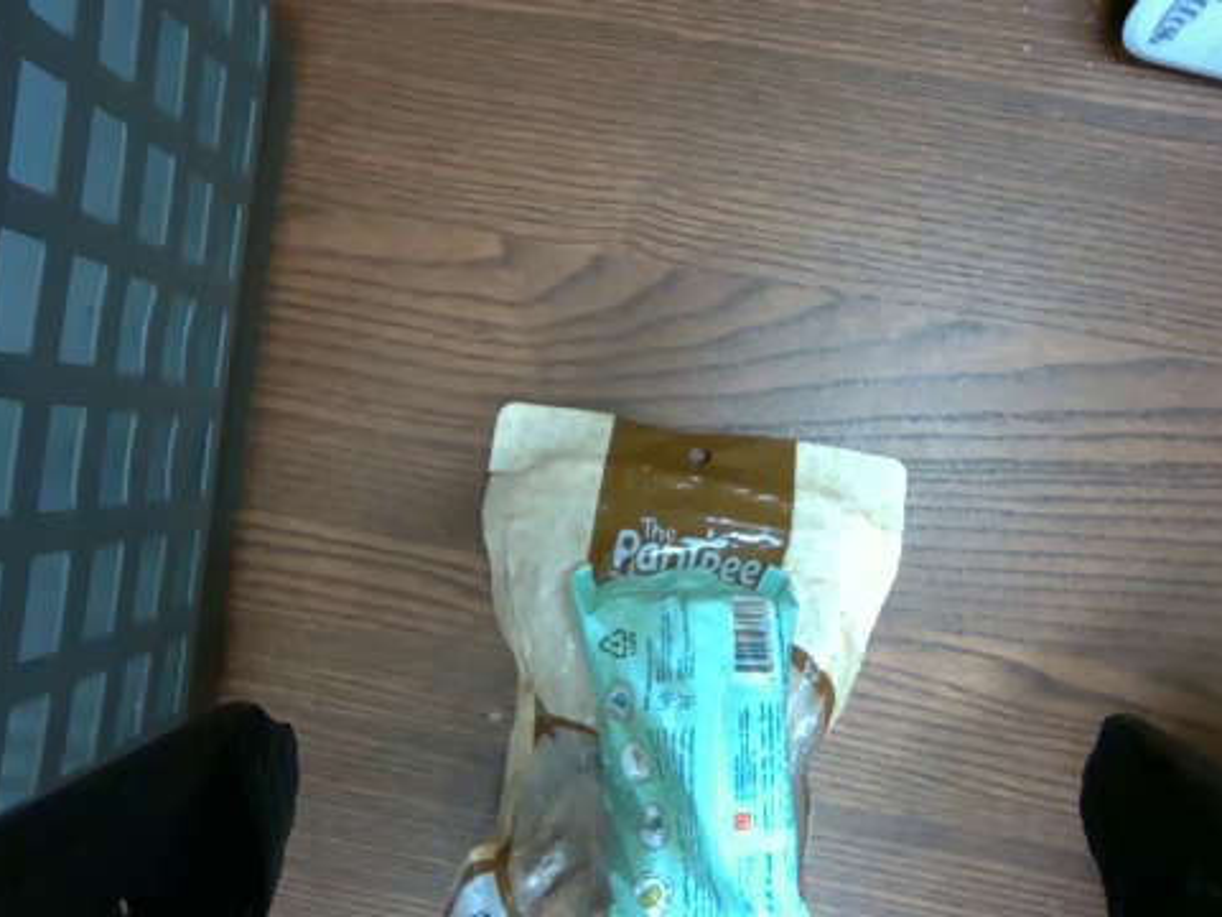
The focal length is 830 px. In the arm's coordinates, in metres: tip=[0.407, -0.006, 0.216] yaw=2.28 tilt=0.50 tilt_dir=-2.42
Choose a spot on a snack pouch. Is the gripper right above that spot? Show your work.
Snack pouch: at (691, 676)
Going straight down, the gripper lands at: (680, 583)
Gap right in the image ≈ 0.004 m
Gap up in the image ≈ -0.029 m
Image right, in the arm's axes = (cos(yaw), sin(yaw)) = (cos(2.28), sin(2.28)) = (-0.651, 0.759)
Image up, in the arm's axes = (-sin(yaw), cos(yaw)) = (-0.759, -0.651)
Move = gap right × image right + gap up × image up = 0.004 × (-0.651, 0.759) + (-0.029) × (-0.759, -0.651) = (0.019, 0.022) m
New position = tip + move = (0.407, -0.006) + (0.019, 0.022) = (0.426, 0.016) m
Length of the move = √(0.019² + 0.022²) = 0.029 m
Lined up (within 0.02 m)? 0.029 ≥ 0.02, so no
